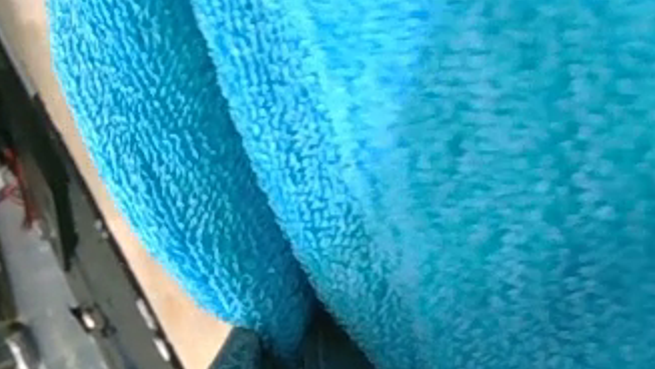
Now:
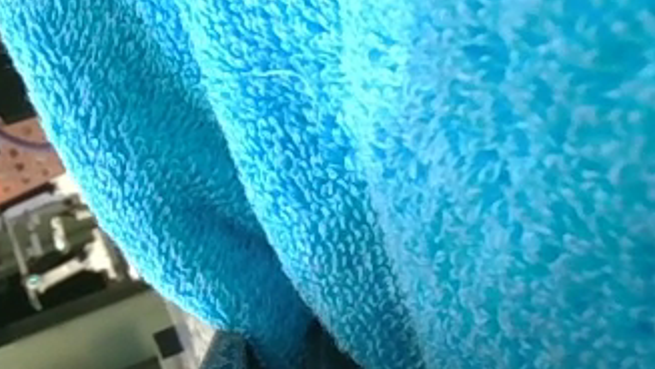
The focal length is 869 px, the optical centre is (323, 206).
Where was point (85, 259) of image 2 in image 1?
out of view
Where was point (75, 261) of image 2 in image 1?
out of view
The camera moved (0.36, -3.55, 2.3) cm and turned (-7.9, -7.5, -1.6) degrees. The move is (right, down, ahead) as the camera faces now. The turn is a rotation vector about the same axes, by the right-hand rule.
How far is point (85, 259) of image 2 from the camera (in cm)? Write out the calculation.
Match in image 1: out of view, so can't triangulate
Depth by eye ≈ 346.7 cm
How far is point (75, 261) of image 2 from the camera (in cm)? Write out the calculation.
Match in image 1: out of view, so can't triangulate
Depth by eye ≈ 348.7 cm
